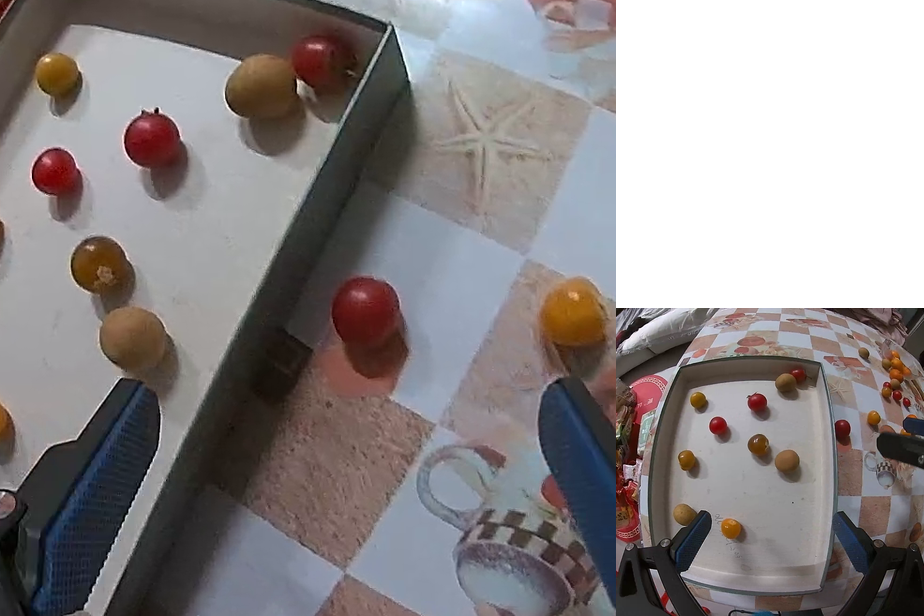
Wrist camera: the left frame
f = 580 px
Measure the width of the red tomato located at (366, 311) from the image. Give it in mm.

Width-wise, the red tomato located at (366, 311) comes in at 22 millimeters.

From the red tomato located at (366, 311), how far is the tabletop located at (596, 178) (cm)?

From the red tomato located at (366, 311) to the tabletop located at (596, 178) it is 9.4 centimeters.

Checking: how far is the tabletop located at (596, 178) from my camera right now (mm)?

From where the picture was taken, the tabletop located at (596, 178) is about 190 millimeters away.

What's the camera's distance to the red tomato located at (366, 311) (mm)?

From where the picture was taken, the red tomato located at (366, 311) is about 182 millimeters away.

